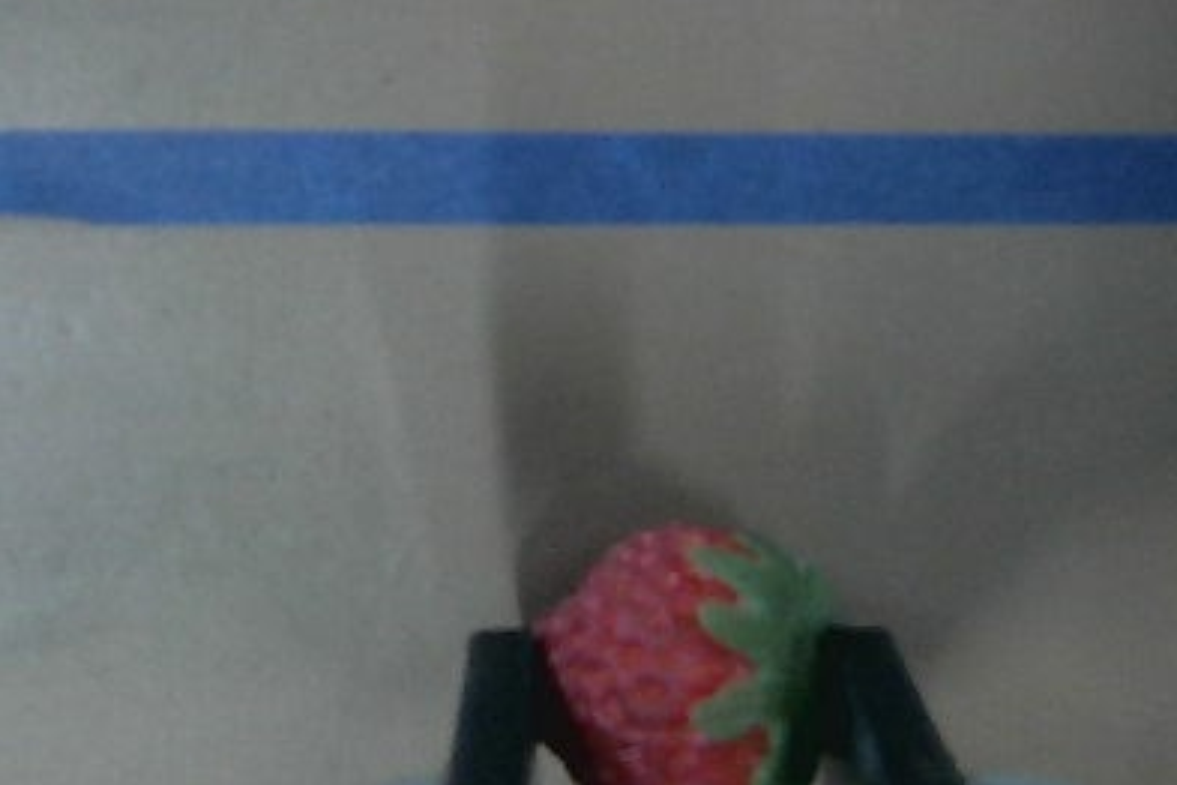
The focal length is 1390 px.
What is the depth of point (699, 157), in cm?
14.5
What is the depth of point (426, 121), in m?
0.142
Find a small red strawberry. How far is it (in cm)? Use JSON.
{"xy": [678, 648], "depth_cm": 14.0}
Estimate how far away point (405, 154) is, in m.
0.143
